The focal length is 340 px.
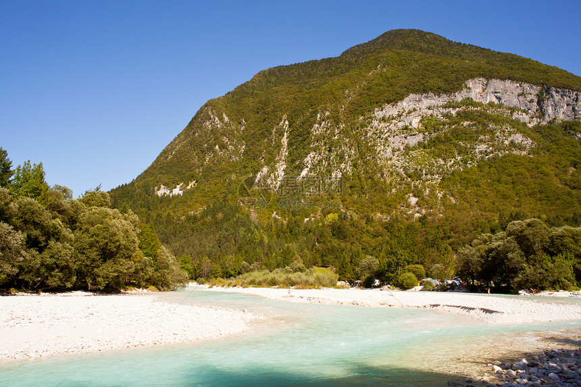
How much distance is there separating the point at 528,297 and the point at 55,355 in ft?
160

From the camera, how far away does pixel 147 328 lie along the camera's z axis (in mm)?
18484

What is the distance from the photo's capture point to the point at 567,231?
52.2 meters

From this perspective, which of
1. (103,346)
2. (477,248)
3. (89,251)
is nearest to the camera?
(103,346)

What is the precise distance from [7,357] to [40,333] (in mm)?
3418

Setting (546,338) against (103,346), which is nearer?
(103,346)

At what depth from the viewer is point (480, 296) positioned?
46.0m

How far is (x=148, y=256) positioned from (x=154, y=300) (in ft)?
76.9

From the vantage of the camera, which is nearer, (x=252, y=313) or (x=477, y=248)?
(x=252, y=313)

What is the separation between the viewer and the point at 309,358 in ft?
47.8

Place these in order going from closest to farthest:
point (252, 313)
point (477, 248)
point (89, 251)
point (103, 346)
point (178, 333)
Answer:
point (103, 346) → point (178, 333) → point (252, 313) → point (89, 251) → point (477, 248)

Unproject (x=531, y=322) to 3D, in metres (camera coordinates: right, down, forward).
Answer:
(18.47, 9.90, 26.08)

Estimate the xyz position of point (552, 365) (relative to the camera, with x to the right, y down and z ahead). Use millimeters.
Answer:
(9172, 6012, 11914)

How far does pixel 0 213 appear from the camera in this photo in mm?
29047

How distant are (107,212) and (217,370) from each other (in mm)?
36128

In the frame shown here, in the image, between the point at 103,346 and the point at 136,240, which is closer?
the point at 103,346

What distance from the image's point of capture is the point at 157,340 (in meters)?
16.6

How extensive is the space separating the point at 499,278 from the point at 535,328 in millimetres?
37832

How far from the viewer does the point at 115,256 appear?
133 ft

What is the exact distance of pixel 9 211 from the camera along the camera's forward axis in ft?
97.2

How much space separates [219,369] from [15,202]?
31.9 metres

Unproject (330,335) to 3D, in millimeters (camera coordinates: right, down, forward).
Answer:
(2397, 8605, 20625)

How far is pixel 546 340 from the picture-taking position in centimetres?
1794
